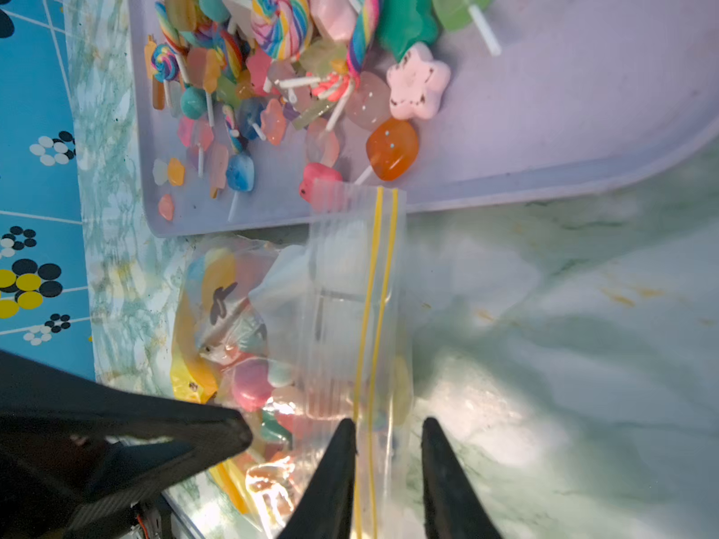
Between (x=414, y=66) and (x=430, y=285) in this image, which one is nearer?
(x=414, y=66)

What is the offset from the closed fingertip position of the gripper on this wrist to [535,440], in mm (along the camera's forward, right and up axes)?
(8, 55, -8)

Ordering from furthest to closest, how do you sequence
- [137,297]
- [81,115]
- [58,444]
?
[81,115] > [137,297] > [58,444]

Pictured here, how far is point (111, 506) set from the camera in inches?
4.67

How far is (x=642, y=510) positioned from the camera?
0.282 feet

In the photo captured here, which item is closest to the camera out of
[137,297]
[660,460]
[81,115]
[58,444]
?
[660,460]

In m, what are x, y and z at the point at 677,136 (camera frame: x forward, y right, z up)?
(0.071, 0.082, 0.032)

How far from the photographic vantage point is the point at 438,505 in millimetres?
67

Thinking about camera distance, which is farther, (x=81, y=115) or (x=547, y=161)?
(x=81, y=115)

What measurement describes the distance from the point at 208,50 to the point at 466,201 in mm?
176

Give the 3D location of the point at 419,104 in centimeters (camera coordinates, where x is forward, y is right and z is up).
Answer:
(10.6, 2.2, 5.5)

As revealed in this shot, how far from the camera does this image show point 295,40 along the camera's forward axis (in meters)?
0.125

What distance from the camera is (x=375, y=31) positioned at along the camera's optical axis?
0.368ft

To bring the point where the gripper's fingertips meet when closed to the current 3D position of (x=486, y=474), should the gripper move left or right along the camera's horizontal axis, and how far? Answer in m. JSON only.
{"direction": "right", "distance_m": 0.043}

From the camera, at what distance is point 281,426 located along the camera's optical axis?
13.8cm

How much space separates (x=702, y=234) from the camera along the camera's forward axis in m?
0.074

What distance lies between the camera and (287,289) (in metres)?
0.121

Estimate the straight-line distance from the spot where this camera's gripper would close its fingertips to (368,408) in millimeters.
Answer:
13

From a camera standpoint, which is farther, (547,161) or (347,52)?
(347,52)

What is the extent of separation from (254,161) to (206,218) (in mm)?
75

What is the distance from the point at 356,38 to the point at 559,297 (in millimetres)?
109

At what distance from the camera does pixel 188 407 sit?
0.357ft

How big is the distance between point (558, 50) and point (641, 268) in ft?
0.220

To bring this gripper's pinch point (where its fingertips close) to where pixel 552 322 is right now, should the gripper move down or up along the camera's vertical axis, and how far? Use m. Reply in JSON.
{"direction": "up", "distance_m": 0.032}

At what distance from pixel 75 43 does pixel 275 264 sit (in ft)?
2.019

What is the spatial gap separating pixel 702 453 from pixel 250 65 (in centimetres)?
23.0

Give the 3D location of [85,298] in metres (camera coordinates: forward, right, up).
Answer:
(0.611, -0.517, -0.050)
